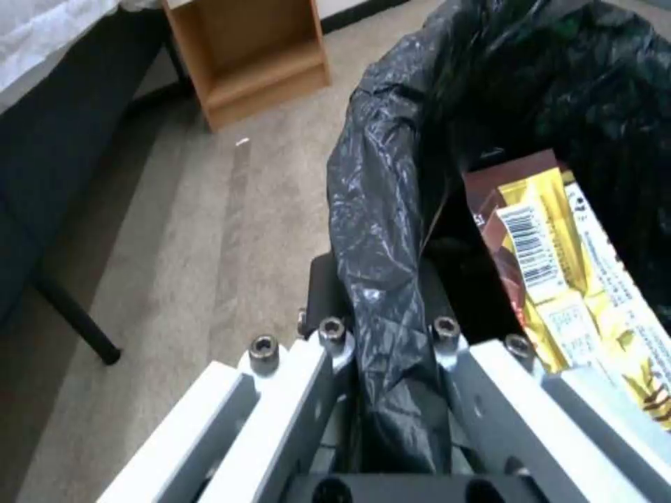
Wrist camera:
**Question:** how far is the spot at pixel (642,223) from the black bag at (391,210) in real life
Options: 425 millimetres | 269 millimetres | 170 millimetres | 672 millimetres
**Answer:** 170 millimetres

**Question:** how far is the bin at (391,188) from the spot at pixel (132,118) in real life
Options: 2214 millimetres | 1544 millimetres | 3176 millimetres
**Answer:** 1544 millimetres

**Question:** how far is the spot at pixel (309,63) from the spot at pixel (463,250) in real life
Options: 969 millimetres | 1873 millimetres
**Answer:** 969 millimetres

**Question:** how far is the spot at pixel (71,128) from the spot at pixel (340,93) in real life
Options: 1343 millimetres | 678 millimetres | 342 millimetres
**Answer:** 678 millimetres

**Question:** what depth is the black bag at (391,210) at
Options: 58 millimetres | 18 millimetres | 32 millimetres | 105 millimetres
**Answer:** 105 millimetres

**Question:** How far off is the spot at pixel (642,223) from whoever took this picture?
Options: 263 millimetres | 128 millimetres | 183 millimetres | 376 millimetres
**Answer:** 183 millimetres

